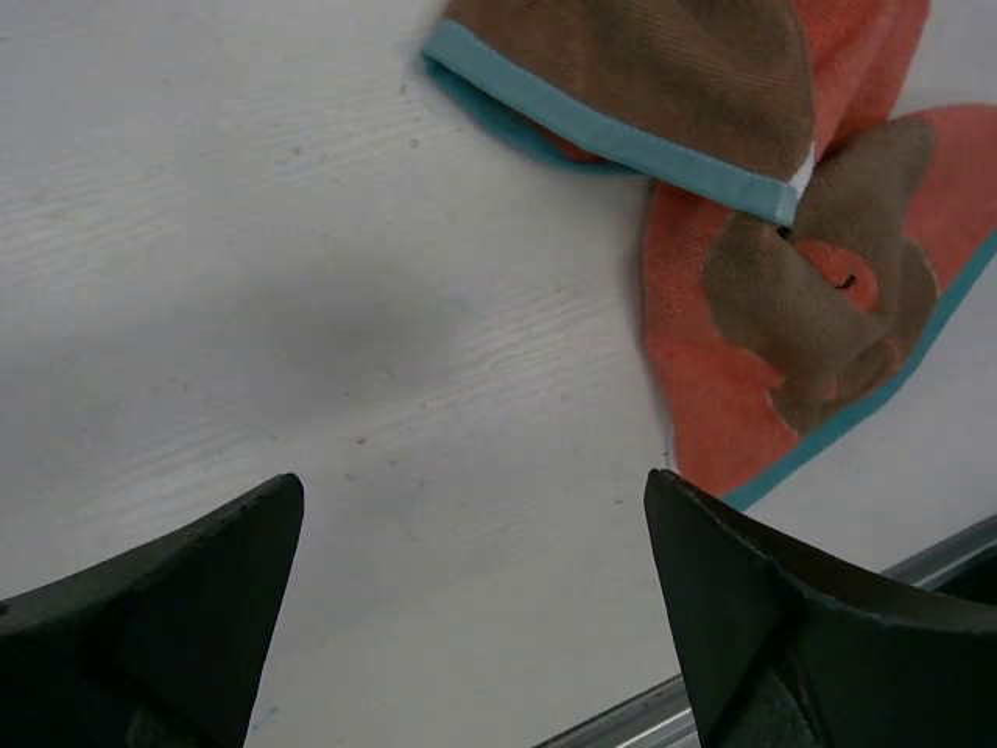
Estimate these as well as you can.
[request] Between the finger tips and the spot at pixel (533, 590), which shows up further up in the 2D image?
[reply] the finger tips
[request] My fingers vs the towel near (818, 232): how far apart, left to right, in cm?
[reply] 13.2 cm right
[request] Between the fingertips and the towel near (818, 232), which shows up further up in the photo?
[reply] the towel near (818, 232)
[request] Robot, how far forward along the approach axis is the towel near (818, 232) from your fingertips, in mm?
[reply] approx. 121 mm
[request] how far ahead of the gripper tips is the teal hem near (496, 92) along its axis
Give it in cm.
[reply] approx. 12.8 cm
